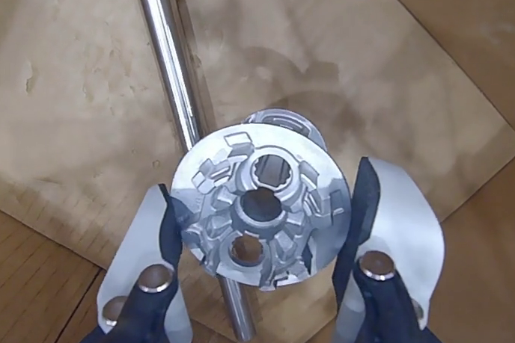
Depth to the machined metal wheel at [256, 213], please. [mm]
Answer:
The camera is 103 millimeters from the machined metal wheel at [256, 213].
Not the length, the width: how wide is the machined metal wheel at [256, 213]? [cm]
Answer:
Something like 4.9 centimeters.
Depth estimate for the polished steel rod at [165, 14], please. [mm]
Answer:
Roughly 151 millimeters.
